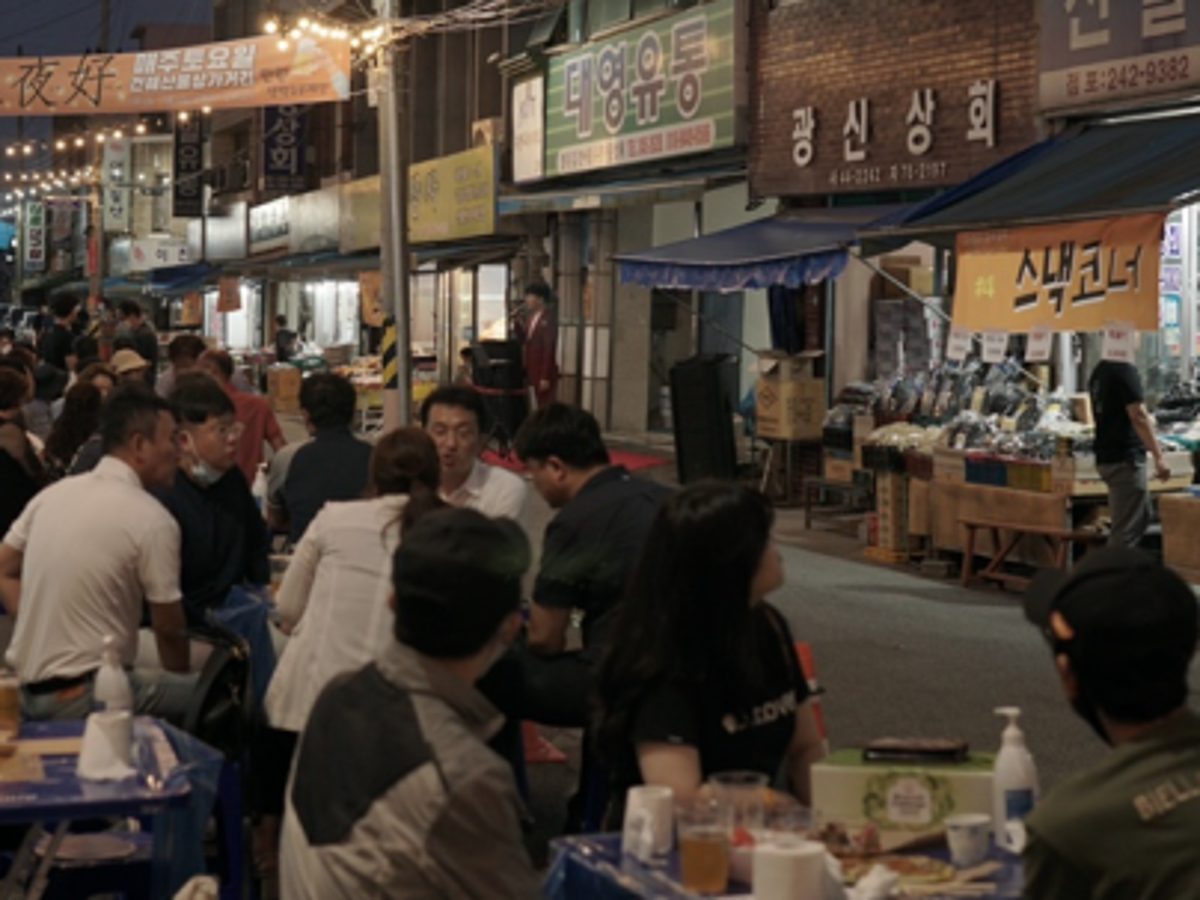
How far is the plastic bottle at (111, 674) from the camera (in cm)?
583.2
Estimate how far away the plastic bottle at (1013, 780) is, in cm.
487.9
